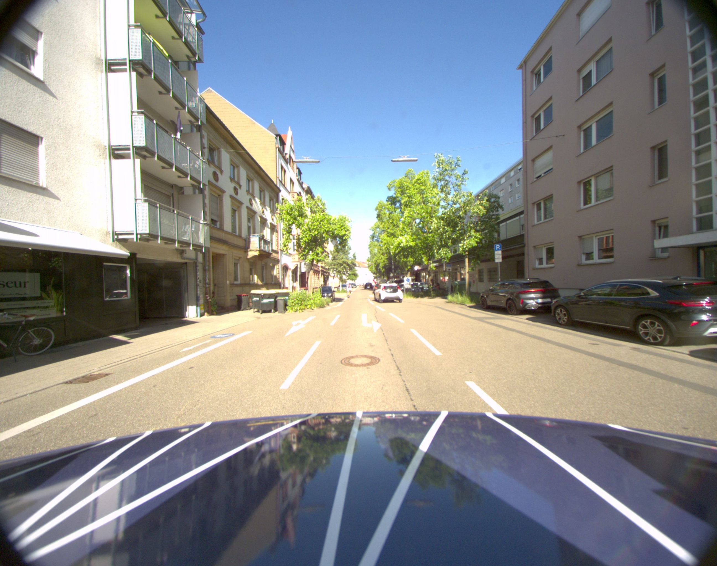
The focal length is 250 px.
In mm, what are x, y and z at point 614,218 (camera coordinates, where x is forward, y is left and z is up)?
(10847, -10973, 2910)

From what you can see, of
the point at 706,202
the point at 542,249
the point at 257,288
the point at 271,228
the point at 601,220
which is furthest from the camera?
the point at 271,228

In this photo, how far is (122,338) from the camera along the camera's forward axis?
8.50 metres

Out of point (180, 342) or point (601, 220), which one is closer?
point (180, 342)

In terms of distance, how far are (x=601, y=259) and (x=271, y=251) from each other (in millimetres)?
20997

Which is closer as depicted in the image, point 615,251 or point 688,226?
point 688,226

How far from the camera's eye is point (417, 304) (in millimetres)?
18481

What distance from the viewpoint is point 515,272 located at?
25695 millimetres

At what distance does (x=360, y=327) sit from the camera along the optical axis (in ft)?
30.8

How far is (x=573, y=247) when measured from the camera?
42.8ft

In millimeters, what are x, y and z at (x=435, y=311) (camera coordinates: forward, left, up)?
(14209, -4263, -1440)

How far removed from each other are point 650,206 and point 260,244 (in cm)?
2006

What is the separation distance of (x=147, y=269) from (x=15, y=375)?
27.8ft

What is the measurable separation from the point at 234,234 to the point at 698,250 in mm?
21615

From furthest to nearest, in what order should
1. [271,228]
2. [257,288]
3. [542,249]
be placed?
[271,228], [257,288], [542,249]

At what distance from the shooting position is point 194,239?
10.4 meters

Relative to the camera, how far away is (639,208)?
9856 mm

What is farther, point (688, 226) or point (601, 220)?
point (601, 220)

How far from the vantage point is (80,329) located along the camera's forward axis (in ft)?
24.0

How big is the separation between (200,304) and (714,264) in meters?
20.5

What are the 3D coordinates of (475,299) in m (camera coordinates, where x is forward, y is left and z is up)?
(16.91, -7.74, -0.96)

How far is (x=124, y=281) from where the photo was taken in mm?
8789

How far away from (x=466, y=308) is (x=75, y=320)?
17274 mm
